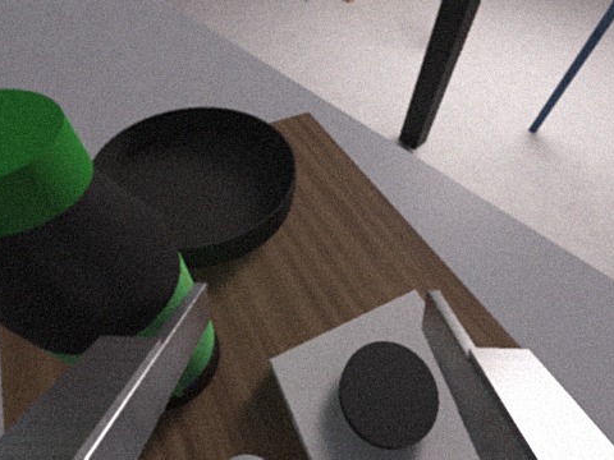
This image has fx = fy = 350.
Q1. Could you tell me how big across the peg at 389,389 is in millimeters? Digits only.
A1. 44

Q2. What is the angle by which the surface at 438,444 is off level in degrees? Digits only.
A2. 0

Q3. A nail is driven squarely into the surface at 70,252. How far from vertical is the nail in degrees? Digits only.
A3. 69

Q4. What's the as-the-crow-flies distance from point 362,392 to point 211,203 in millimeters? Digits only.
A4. 154

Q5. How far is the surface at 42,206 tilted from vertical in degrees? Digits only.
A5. 0

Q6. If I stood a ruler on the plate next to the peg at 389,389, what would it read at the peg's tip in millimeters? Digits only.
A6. 8

